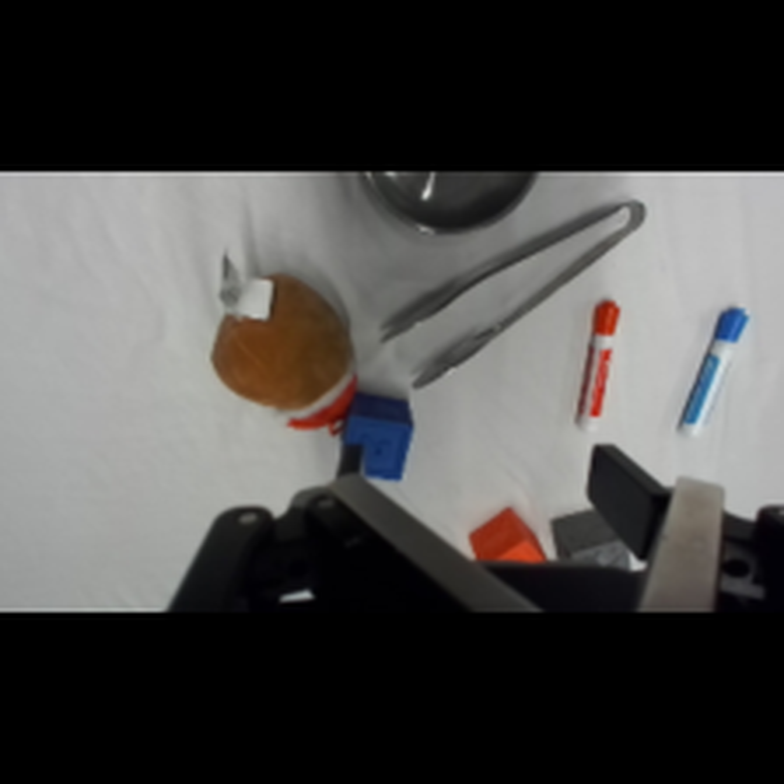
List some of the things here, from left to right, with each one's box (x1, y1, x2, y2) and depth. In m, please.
blue cube: [343, 396, 413, 483], 0.363 m
metal bowl: [364, 172, 536, 234], 0.338 m
metal tongs: [385, 203, 648, 388], 0.372 m
orange cube: [472, 508, 546, 564], 0.432 m
dark gray cube: [553, 511, 634, 570], 0.436 m
red marker: [578, 301, 620, 430], 0.382 m
blue marker: [679, 308, 749, 438], 0.396 m

